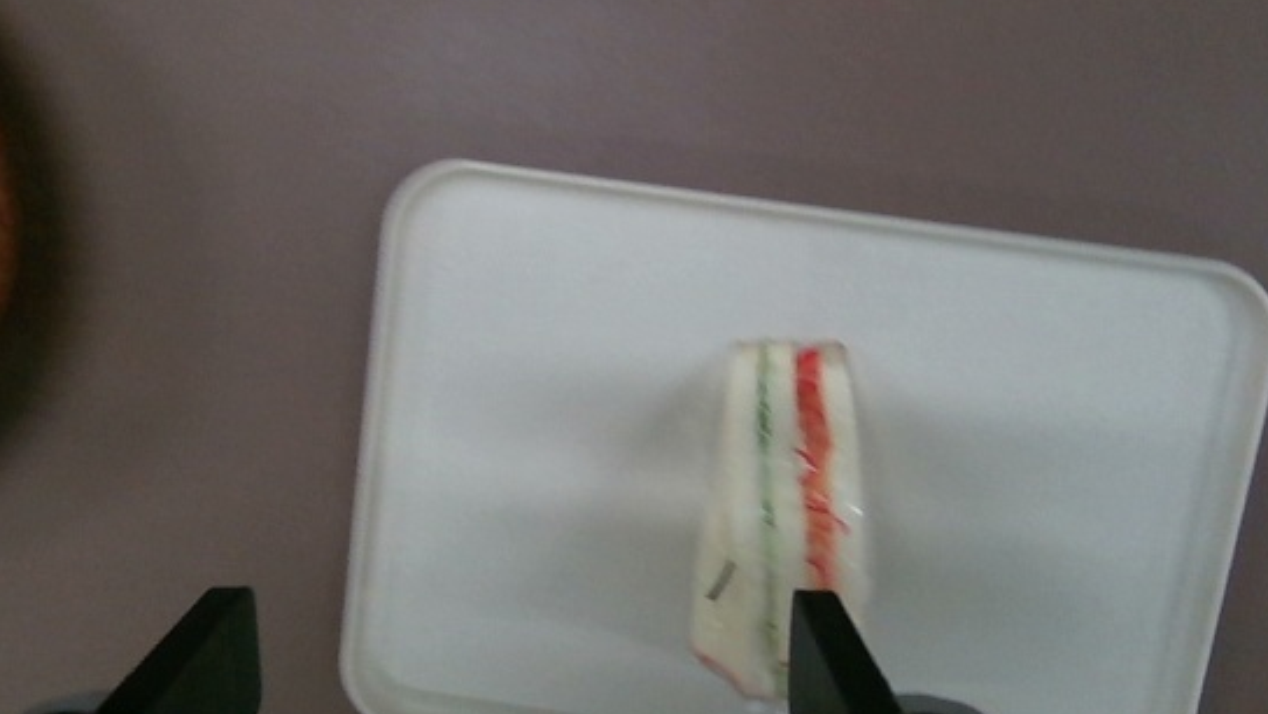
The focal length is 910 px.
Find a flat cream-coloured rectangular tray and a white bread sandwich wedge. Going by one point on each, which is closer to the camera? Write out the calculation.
Flat cream-coloured rectangular tray: pixel (546, 439), depth ≈ 40.5 cm
White bread sandwich wedge: pixel (784, 509), depth ≈ 36.0 cm
Comparison: 36.0 < 40.5
Closer: white bread sandwich wedge
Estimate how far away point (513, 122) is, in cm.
39.3
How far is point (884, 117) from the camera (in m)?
0.38
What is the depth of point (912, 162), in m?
0.38
